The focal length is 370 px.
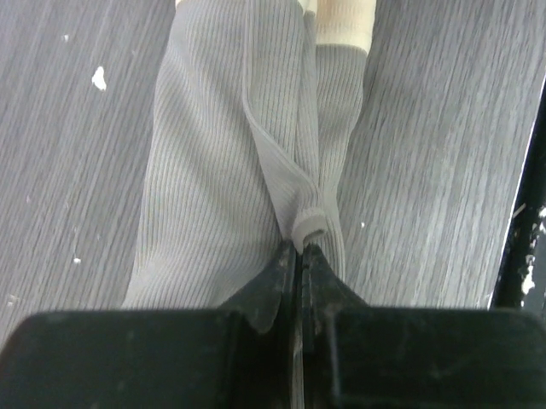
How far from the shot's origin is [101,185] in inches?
6.66

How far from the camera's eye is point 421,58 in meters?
0.155

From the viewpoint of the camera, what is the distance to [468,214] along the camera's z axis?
14.5cm

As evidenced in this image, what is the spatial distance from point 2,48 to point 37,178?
0.067m

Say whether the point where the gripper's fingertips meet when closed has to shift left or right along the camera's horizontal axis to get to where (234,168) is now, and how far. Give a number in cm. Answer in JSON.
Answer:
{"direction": "left", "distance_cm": 2.4}

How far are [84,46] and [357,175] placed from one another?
0.458 ft

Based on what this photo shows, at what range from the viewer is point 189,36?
14.2cm

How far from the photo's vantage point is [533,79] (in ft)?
0.481

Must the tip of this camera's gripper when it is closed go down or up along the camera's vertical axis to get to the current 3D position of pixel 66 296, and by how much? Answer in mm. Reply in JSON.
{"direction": "down", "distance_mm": 21}

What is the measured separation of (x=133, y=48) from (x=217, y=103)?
66 mm

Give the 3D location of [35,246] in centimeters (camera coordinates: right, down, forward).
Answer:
(-10.4, 1.9, 17.0)

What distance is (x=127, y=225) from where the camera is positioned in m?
0.165

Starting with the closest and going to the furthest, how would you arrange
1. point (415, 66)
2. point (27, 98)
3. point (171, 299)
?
1. point (171, 299)
2. point (415, 66)
3. point (27, 98)

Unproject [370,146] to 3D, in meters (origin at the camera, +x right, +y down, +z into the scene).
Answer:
(0.042, -0.025, 0.154)

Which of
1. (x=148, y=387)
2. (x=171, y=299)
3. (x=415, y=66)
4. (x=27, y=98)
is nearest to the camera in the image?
(x=148, y=387)

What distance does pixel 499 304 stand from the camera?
14.0cm

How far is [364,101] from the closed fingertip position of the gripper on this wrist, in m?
0.070

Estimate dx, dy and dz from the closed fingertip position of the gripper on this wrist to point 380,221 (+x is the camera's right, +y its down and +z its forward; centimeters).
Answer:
(3.5, -1.2, 0.1)

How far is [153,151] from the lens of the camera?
0.464 feet

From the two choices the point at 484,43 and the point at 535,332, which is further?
the point at 484,43

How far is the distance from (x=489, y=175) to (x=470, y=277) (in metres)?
0.043

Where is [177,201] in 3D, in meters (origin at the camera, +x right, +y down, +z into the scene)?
(-0.035, -0.001, 0.138)

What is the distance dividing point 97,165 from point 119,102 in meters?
0.030

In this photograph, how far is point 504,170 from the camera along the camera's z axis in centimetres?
14.4

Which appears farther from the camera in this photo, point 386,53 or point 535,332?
point 386,53
